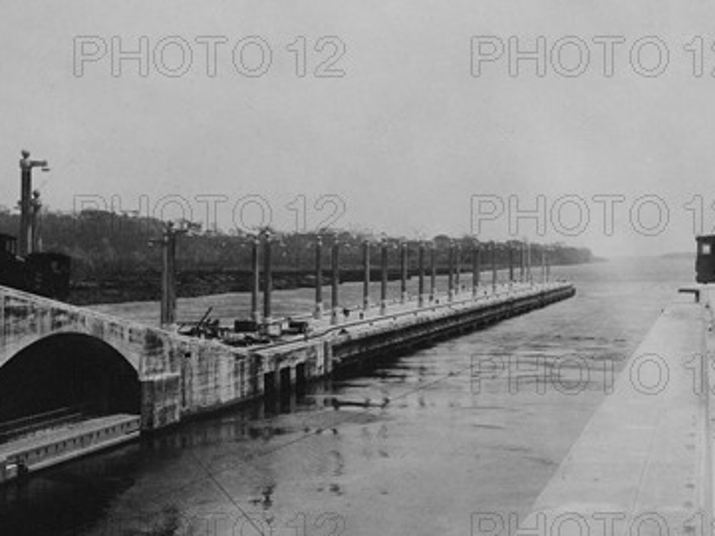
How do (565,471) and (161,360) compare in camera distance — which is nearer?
(565,471)

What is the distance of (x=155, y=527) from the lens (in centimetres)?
2822

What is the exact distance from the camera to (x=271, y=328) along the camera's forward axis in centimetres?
6037

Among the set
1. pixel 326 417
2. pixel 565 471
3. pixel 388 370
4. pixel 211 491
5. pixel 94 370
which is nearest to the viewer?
pixel 565 471

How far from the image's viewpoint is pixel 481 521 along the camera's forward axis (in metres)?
28.7

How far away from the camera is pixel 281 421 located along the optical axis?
4549 centimetres

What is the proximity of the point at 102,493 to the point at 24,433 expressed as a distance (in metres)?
4.23

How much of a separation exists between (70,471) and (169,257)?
46.7 ft

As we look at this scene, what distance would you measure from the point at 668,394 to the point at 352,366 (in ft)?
149

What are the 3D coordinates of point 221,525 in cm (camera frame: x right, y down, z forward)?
(-338, 641, 2830)

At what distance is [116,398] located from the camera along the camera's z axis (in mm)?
39464

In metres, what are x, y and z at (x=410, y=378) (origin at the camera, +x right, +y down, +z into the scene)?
(2.81, 5.92, 62.02)

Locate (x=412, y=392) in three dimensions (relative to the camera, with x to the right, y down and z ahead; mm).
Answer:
(2620, 5999, 55755)

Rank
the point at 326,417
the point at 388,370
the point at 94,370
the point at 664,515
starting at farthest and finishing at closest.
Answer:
1. the point at 388,370
2. the point at 326,417
3. the point at 94,370
4. the point at 664,515

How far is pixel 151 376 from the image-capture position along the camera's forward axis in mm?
39995

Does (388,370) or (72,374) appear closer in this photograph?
(72,374)

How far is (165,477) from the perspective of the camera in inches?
1349

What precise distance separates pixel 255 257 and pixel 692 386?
3935 centimetres

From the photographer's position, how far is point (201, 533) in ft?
90.4

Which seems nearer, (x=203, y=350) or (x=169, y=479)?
(x=169, y=479)

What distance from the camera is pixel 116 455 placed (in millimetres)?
36740

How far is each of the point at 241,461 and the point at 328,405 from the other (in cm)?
1344

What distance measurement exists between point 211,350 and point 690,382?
26218mm
